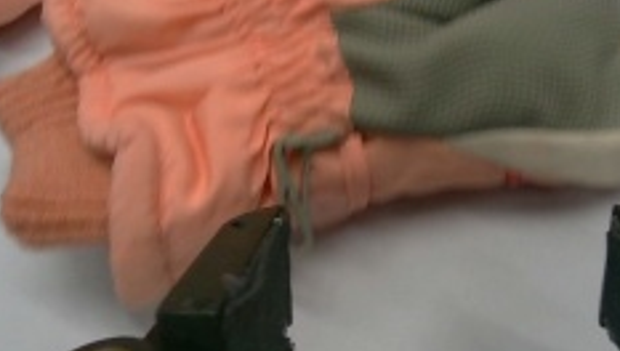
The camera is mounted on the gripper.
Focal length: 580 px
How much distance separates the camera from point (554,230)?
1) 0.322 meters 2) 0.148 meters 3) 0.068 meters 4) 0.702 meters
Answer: 2
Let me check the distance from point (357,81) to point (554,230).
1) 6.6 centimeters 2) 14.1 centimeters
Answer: 1
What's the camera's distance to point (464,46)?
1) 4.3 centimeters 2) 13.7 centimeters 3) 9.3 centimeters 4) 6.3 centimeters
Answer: 2
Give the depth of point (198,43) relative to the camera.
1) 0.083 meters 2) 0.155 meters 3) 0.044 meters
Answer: 2
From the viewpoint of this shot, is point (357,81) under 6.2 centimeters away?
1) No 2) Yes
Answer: 1
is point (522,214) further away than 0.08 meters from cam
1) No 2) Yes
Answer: 2
